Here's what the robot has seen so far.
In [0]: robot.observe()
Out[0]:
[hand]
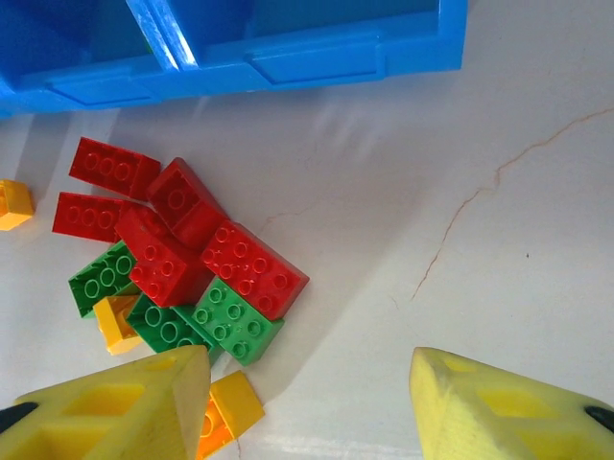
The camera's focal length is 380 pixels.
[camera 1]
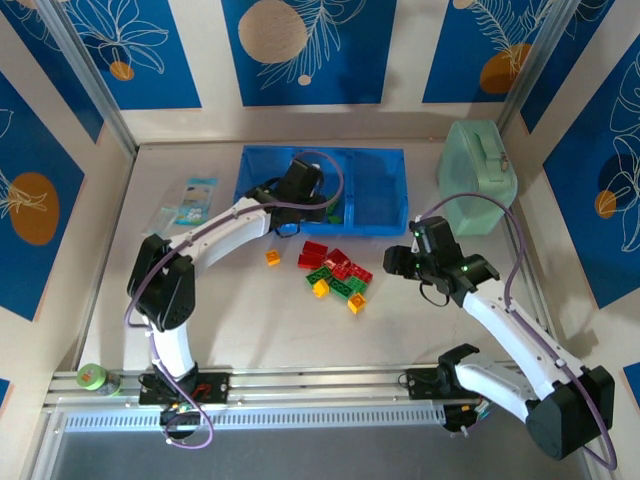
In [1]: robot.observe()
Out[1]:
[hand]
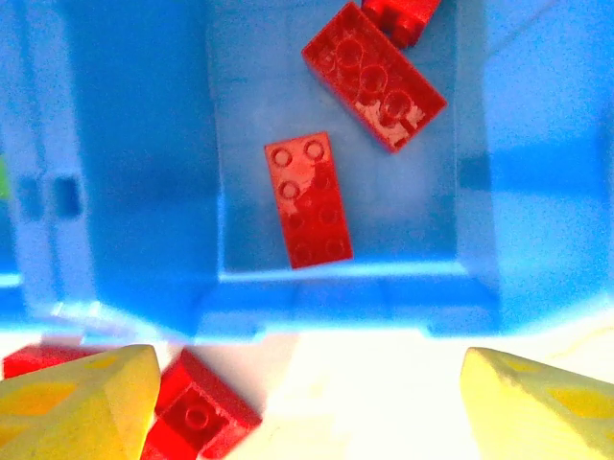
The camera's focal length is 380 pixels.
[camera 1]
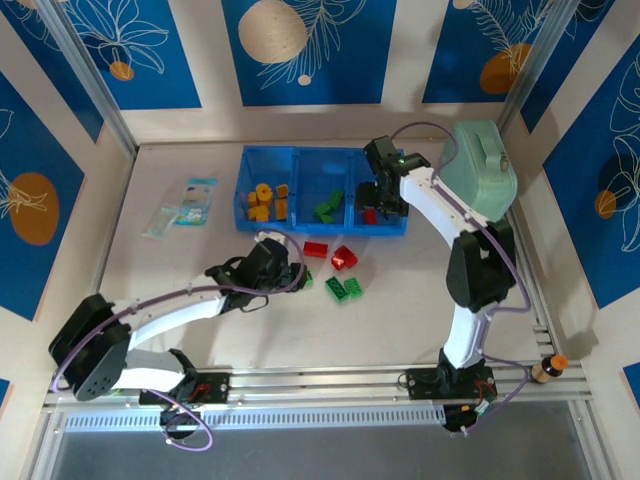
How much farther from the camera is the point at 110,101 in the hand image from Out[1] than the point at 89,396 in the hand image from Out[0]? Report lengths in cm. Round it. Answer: 4 cm
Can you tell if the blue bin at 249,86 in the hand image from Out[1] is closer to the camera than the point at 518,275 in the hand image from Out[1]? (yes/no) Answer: no
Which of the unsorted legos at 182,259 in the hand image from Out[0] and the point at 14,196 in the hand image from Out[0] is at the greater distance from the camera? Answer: the point at 14,196 in the hand image from Out[0]
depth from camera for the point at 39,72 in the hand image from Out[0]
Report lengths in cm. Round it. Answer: 26 cm
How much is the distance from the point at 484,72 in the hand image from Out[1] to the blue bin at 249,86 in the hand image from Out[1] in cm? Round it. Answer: 11 cm
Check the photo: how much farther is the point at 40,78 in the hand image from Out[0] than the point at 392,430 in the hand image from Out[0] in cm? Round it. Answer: 4 cm
